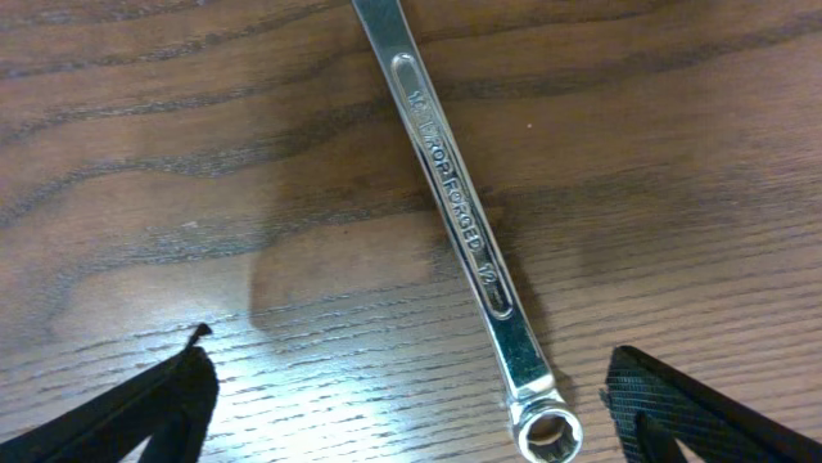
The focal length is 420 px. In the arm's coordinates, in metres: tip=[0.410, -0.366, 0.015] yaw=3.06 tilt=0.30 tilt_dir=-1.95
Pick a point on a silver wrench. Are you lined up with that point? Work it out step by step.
Silver wrench: at (546, 426)
Going straight down, the gripper lands at: (399, 343)
Error right in the image ≈ 0.042 m
Error up in the image ≈ -0.024 m
Image right, in the arm's axes = (cos(yaw), sin(yaw)) = (cos(3.06), sin(3.06)) = (-0.997, 0.082)
Image up, in the arm's axes = (-sin(yaw), cos(yaw)) = (-0.082, -0.997)
Move = error right * image right + error up * image up = 0.042 * (-0.997, 0.082) + (-0.024) * (-0.082, -0.997) = (-0.040, 0.027) m
Target = tip + move = (0.410, -0.366) + (-0.040, 0.027) = (0.370, -0.339) m
Distance to move = sqrt((-0.040)^2 + 0.027^2) = 0.048 m
Lined up (within 0.02 m)? 0.048 >= 0.02, so no
